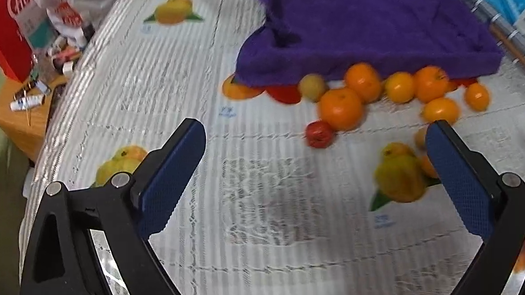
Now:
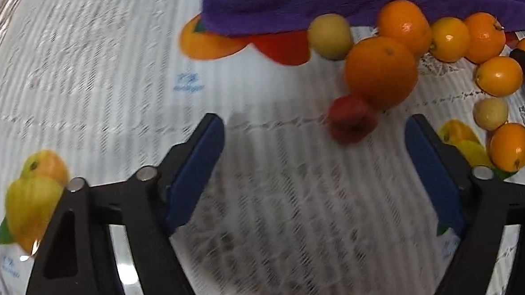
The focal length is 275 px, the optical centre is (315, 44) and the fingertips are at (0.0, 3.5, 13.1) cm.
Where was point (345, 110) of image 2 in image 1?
[312, 130]
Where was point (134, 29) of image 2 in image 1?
[193, 79]
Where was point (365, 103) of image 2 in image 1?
[325, 127]
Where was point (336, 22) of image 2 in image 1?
[314, 80]
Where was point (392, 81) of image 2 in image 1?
[342, 114]
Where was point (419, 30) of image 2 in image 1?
[368, 83]
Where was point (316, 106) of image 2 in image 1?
[300, 127]
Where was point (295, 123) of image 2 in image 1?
[287, 136]
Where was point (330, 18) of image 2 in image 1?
[311, 77]
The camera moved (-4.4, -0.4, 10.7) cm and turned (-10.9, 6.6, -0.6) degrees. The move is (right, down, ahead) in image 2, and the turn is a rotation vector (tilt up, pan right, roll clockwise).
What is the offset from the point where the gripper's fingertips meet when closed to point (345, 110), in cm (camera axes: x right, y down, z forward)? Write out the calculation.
In image 1: (312, 130)
Lens distortion: small
With the camera's turn undone = (312, 130) rotated by (10.9, -6.6, 0.6) degrees = (280, 75)
Disparity in x = 280 - 345 = -65 px
Pixels from centre = 280 - 315 = -35 px
Depth = (focal length * move right - pixels from centre * move ahead) / disparity = (275 * (-4.4) - (-35) * 10.7) / (-65) = (-1210 - (-374.5)) / (-65) = -835.5 / (-65) = 12.9 cm
Right of the camera = (x - centre x) * depth / focal length = (345 - 315) * 12.9 / 275 = 1.4 cm
Down from the camera = (y - centre y) * depth / focal length = (110 - 44) * 12.9 / 275 = 3.1 cm
From the fingertips = (right, down, depth) - fingertips = (1.4, 3.1, 12.9) - (0.0, 3.5, 13.1) = (1.4, -0.4, -0.2) cm
If I closed now, would that point be between the fingertips? yes
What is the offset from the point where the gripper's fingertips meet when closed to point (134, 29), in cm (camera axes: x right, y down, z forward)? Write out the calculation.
In image 1: (193, 79)
Lens distortion: too large to triangulate
Depth ≈ 14.6 cm
Right of the camera ≈ -11.5 cm
Down from the camera ≈ -0.9 cm
From the fingertips = (right, down, depth) - fingertips = (-11.5, -0.9, 14.6) - (0.0, 3.5, 13.1) = (-11.5, -4.4, 1.5) cm
If I closed now, would that point be between the fingertips? no
